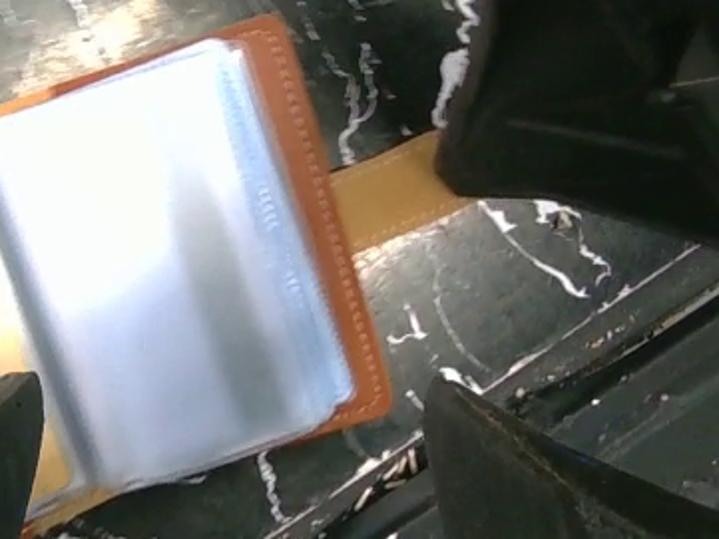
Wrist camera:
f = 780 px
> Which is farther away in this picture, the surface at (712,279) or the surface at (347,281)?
surface at (712,279)
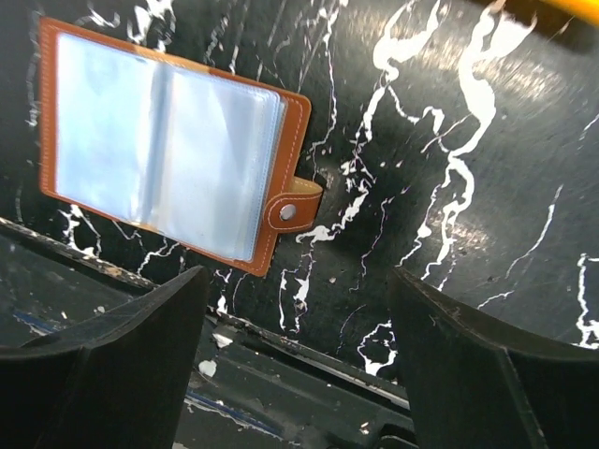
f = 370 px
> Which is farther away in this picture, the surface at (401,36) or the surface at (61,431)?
surface at (401,36)
